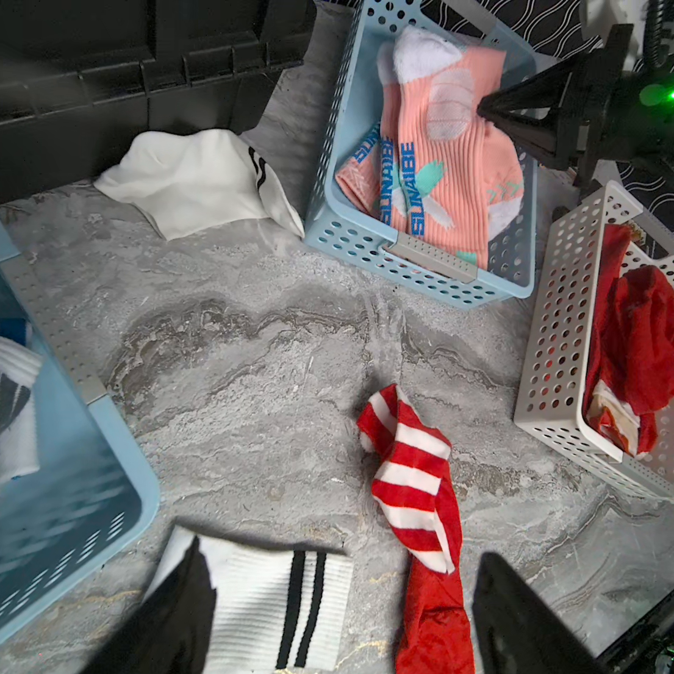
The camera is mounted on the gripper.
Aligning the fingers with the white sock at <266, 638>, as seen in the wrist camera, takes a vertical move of 199 mm down.
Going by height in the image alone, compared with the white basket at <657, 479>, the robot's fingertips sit lower.
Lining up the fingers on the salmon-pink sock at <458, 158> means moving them 102 mm to the right and 64 mm up.
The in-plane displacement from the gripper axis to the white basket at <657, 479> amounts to 295 mm to the right and 190 mm down.
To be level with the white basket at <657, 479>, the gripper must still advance 230 mm.
